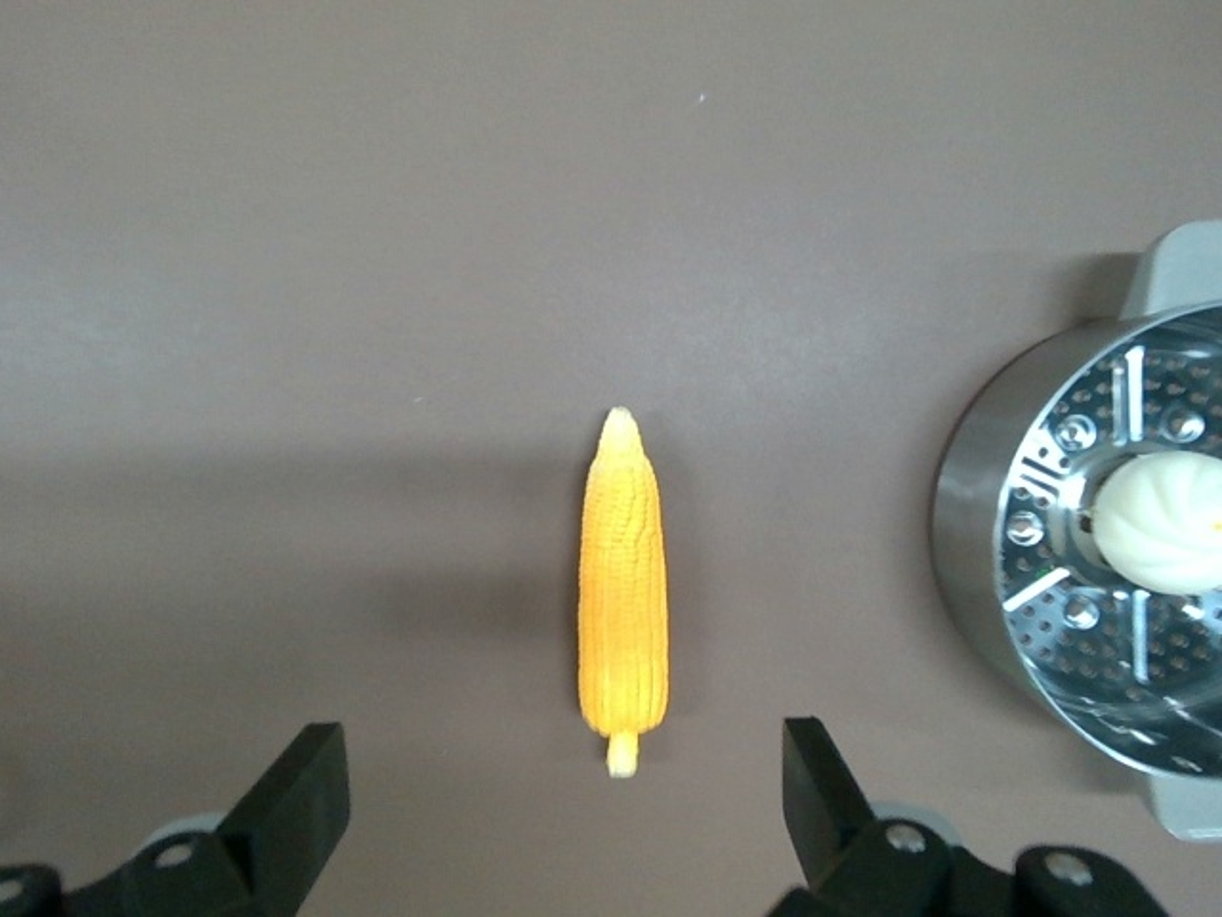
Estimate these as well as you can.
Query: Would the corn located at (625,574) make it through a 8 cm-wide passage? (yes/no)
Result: yes
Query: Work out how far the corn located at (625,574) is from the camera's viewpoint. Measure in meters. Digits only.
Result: 0.378
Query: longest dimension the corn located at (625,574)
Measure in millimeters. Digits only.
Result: 200
